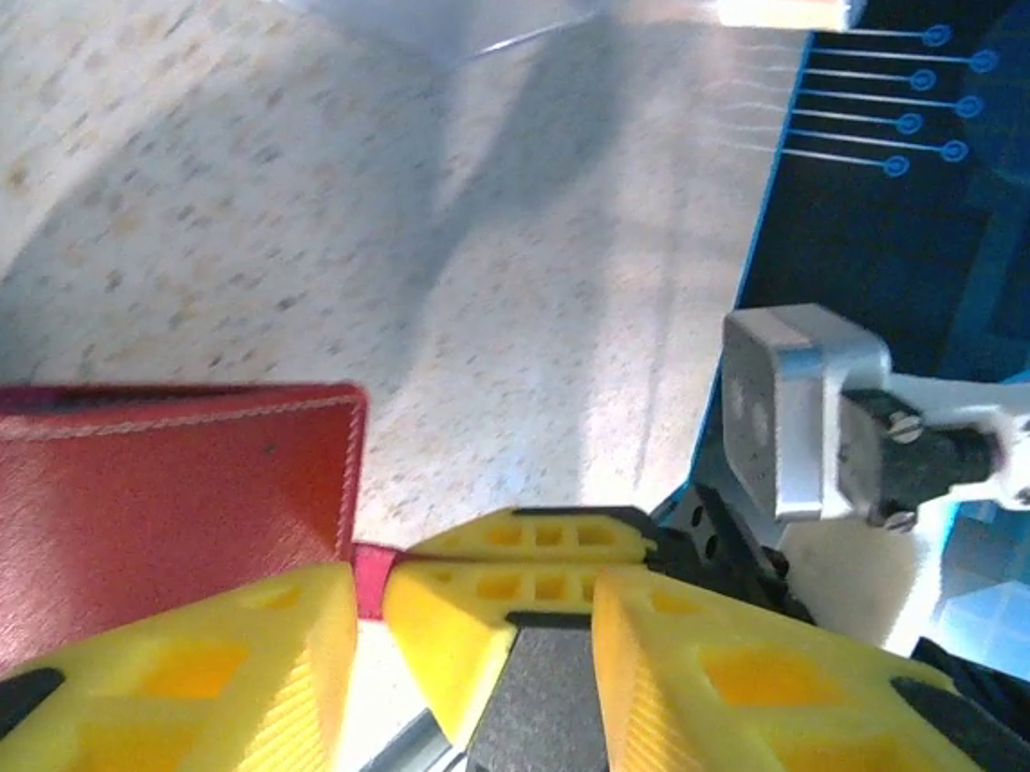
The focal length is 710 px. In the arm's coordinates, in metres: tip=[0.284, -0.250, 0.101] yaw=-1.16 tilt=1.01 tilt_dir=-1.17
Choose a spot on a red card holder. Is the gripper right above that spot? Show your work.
Red card holder: pixel (116, 505)
Where the gripper would land: (160, 443)
Error right in the picture ≈ -0.010 m
Error up in the picture ≈ -0.009 m
Picture right, in the arm's axes = (cos(yaw), sin(yaw)) = (cos(-1.16), sin(-1.16)) = (0.399, -0.917)
Picture up, in the arm's axes = (-sin(yaw), cos(yaw)) = (0.917, 0.399)
Move = error right · picture right + error up · picture up = -0.010 · (0.399, -0.917) + (-0.009) · (0.917, 0.399) = (-0.012, 0.006) m
Goal = tip + move = (0.284, -0.250) + (-0.012, 0.006) = (0.272, -0.244) m
Length of the move = √((-0.012)² + 0.006²) = 0.013 m
Lined up (within 0.02 m)? 0.013 < 0.02, so yes
